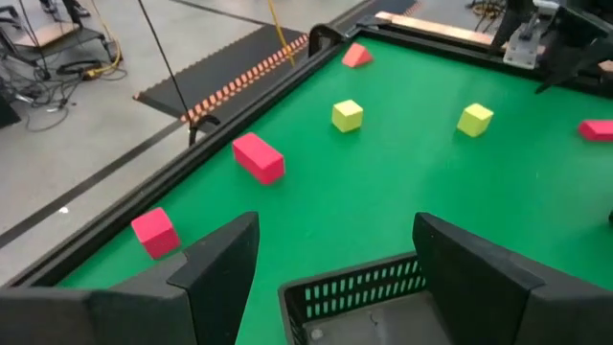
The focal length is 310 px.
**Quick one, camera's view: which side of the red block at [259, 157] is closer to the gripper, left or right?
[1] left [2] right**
[2]

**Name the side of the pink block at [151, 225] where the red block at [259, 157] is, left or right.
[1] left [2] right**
[2]

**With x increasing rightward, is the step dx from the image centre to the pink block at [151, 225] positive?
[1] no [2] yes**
[1]

